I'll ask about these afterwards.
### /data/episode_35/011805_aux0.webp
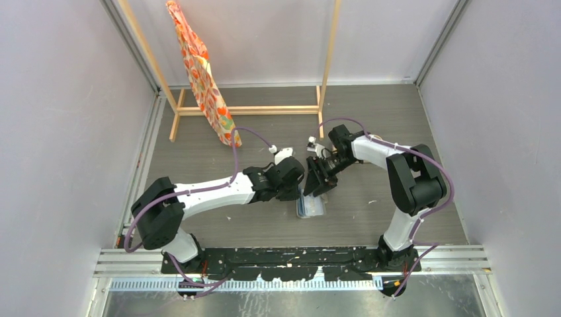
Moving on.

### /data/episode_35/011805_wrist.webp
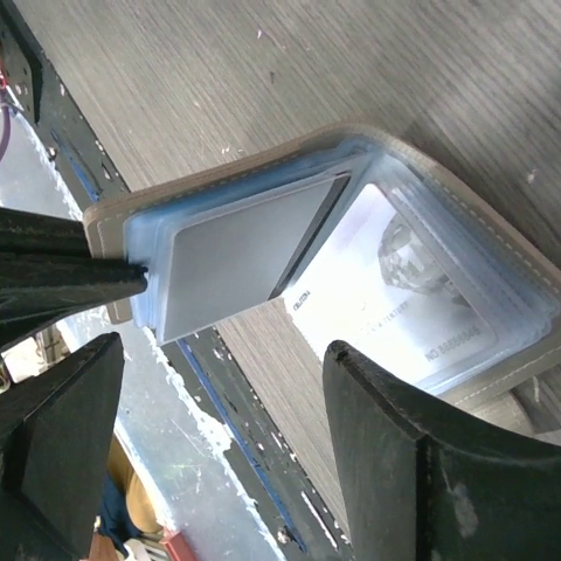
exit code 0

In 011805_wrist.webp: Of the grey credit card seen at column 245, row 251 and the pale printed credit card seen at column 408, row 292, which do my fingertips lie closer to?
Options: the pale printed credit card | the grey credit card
the grey credit card
